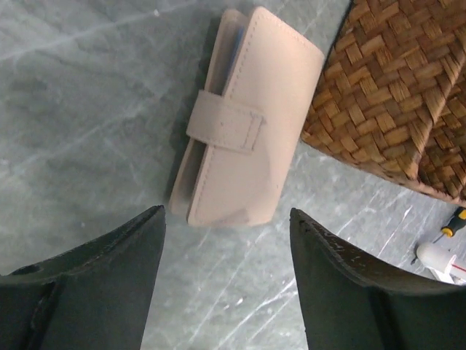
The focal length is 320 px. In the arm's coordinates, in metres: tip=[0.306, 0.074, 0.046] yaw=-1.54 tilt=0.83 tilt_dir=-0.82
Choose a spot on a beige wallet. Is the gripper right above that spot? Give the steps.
Beige wallet: pixel (254, 98)
Where the gripper would land: (213, 205)
Offset right in the image ≈ 0.022 m
Offset up in the image ≈ 0.050 m
Image right, in the arm's axes = (cos(yaw), sin(yaw)) = (cos(-1.54), sin(-1.54)) = (0.031, -1.000)
Image up, in the arm's axes = (-sin(yaw), cos(yaw)) = (1.000, 0.031)
Move = offset right × image right + offset up × image up = 0.022 × (0.031, -1.000) + 0.050 × (1.000, 0.031) = (0.051, -0.020) m
Target = tip + move = (0.306, 0.074) + (0.051, -0.020) = (0.357, 0.054) m
Length of the move = √(0.051² + (-0.020)²) = 0.055 m
Lined up (within 0.02 m)? 0.055 ≥ 0.02, so no
